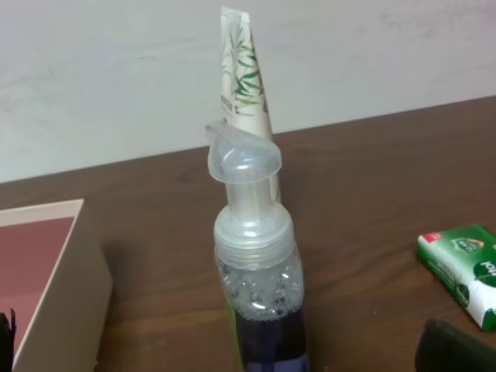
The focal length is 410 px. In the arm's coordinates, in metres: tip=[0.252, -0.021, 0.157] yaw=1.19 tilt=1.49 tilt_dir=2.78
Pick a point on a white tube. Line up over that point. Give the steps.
White tube: at (242, 80)
Going straight down, the gripper lands: below the picture
Error right in the picture ≈ 0.019 m
Error up in the picture ≈ 0.226 m
Picture right, in the arm's axes = (cos(yaw), sin(yaw)) = (cos(1.19), sin(1.19)) = (0.372, 0.928)
Picture up, in the arm's axes = (-sin(yaw), cos(yaw)) = (-0.928, 0.372)
Move = error right × picture right + error up × picture up = 0.019 × (0.372, 0.928) + 0.226 × (-0.928, 0.372) = (-0.203, 0.102) m
Goal = tip + move = (0.252, -0.021) + (-0.203, 0.102) = (0.049, 0.081) m
Length of the move = √((-0.203)² + 0.102²) = 0.227 m
Lined up to begin with (within 0.02 m)? 0.227 ≥ 0.02, so no
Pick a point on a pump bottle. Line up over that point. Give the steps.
Pump bottle: at (258, 288)
Going straight down, the gripper lands: below the picture
Error right in the picture ≈ 0.009 m
Error up in the picture ≈ 0.088 m
Picture right, in the arm's axes = (cos(yaw), sin(yaw)) = (cos(1.19), sin(1.19)) = (0.372, 0.928)
Picture up, in the arm's axes = (-sin(yaw), cos(yaw)) = (-0.928, 0.372)
Move = error right × picture right + error up × picture up = 0.009 × (0.372, 0.928) + 0.088 × (-0.928, 0.372) = (-0.078, 0.041) m
Goal = tip + move = (0.252, -0.021) + (-0.078, 0.041) = (0.174, 0.020) m
Length of the move = √((-0.078)² + 0.041²) = 0.088 m
Lined up to begin with (within 0.02 m)? 0.088 ≥ 0.02, so no
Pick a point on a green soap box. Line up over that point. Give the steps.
Green soap box: at (491, 274)
Going straight down, the gripper lands: below the picture
Error right in the picture ≈ 0.169 m
Error up in the picture ≈ 0.161 m
Picture right, in the arm's axes = (cos(yaw), sin(yaw)) = (cos(1.19), sin(1.19)) = (0.372, 0.928)
Picture up, in the arm's axes = (-sin(yaw), cos(yaw)) = (-0.928, 0.372)
Move = error right × picture right + error up × picture up = 0.169 × (0.372, 0.928) + 0.161 × (-0.928, 0.372) = (-0.087, 0.217) m
Goal = tip + move = (0.252, -0.021) + (-0.087, 0.217) = (0.165, 0.196) m
Length of the move = √((-0.087)² + 0.217²) = 0.234 m
Lined up to begin with (within 0.02 m)? 0.234 ≥ 0.02, so no
